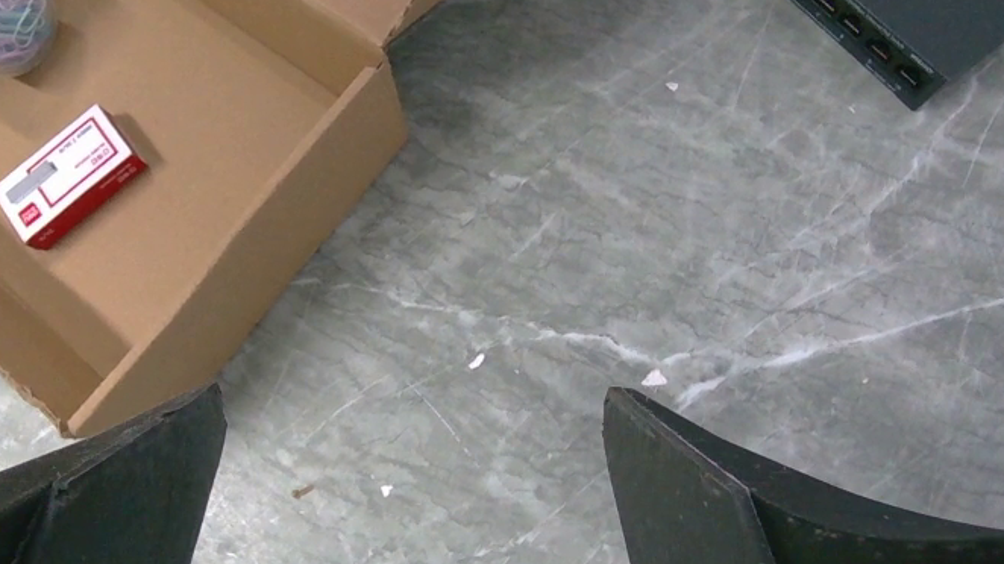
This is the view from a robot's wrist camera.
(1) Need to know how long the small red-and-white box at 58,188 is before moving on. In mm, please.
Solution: ~68 millimetres
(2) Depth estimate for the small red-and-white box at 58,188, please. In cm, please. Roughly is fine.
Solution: ~32 centimetres
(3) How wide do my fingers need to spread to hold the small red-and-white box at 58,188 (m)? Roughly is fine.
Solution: ~0.04 metres
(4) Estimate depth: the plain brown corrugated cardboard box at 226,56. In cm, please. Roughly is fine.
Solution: ~34 centimetres
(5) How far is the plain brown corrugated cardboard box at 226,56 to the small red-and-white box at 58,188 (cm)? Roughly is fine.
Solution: ~11 centimetres
